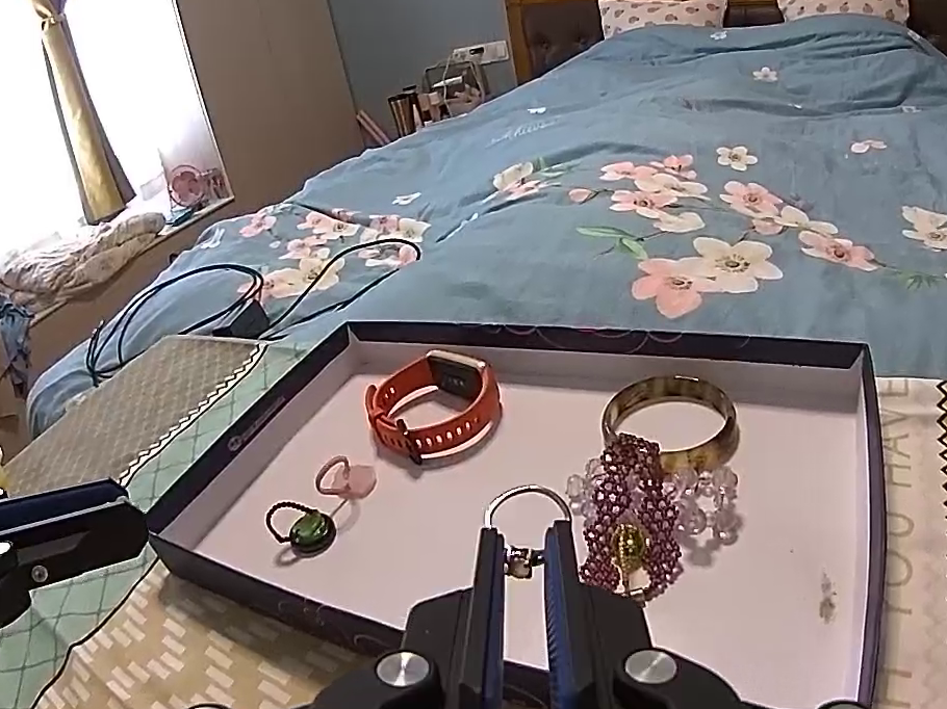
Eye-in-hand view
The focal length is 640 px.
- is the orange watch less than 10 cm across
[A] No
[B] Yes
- [B]
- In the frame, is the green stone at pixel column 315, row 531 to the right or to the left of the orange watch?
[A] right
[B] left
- [B]
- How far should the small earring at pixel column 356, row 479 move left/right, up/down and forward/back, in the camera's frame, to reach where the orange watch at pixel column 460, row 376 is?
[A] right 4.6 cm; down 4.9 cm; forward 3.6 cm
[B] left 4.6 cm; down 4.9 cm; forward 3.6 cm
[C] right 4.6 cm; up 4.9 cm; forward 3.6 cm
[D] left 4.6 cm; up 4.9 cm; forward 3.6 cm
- [C]
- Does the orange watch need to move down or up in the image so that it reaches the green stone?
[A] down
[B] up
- [A]
